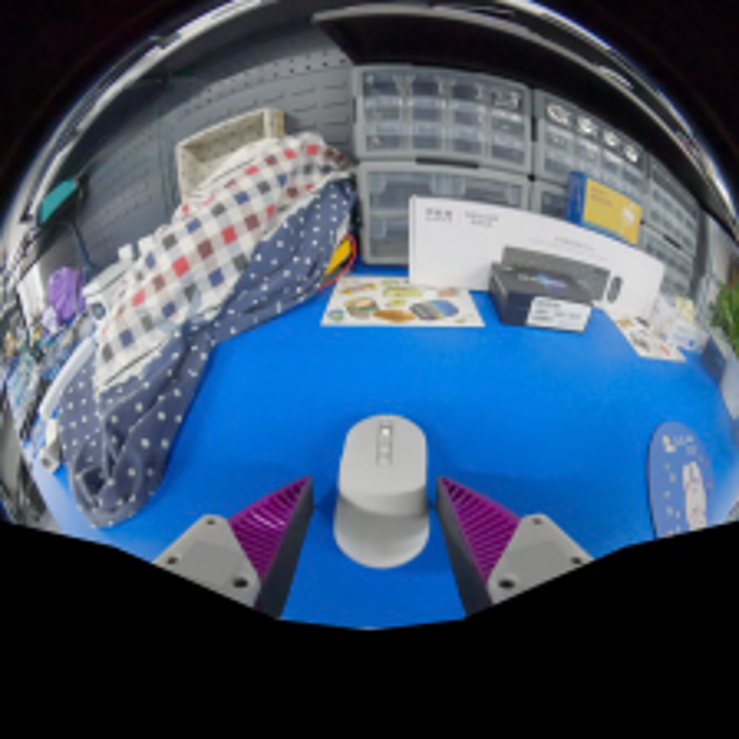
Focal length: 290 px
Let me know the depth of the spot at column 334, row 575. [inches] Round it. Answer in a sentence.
The camera is separated from the spot at column 334, row 575 by 6 in.
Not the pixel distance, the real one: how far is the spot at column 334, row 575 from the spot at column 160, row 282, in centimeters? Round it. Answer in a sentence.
The spot at column 334, row 575 and the spot at column 160, row 282 sit about 34 cm from each other.
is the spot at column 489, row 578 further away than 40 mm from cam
yes
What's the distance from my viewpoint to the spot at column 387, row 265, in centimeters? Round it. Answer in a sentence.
The spot at column 387, row 265 lies at roughly 50 cm from the camera.
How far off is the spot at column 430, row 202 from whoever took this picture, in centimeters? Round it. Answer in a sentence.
Measured from the camera, the spot at column 430, row 202 is 35 cm away.
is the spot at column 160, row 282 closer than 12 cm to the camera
no
